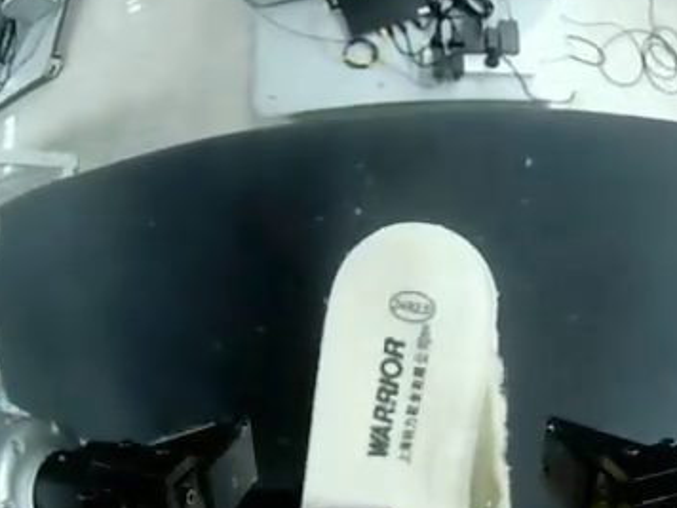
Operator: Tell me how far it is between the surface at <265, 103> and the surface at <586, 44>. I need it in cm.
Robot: 88.0
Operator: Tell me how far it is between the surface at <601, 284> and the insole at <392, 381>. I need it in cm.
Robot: 19.6
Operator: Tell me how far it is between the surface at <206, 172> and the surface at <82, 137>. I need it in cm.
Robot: 126.0
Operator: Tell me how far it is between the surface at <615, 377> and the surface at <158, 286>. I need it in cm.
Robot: 38.4
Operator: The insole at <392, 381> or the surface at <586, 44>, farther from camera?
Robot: surface at <586, 44>
